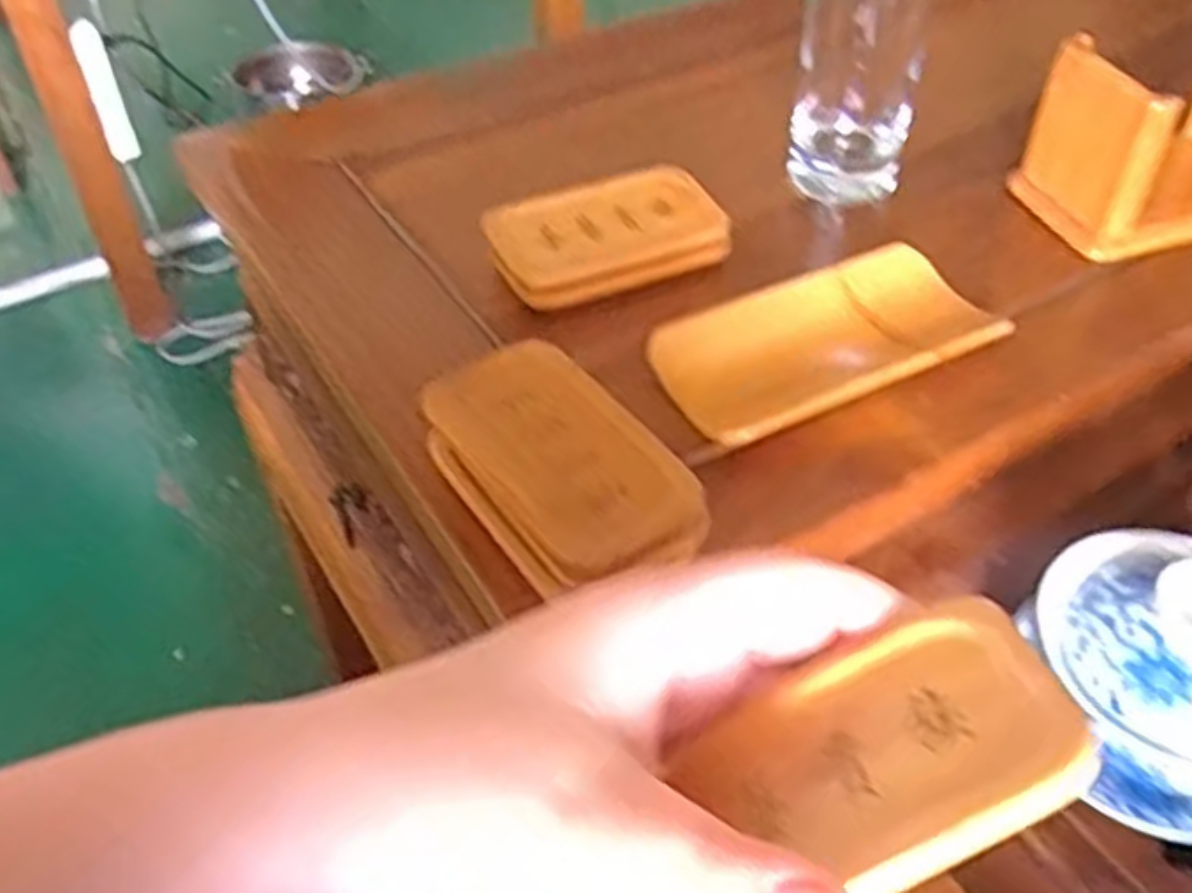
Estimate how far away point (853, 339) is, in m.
0.469
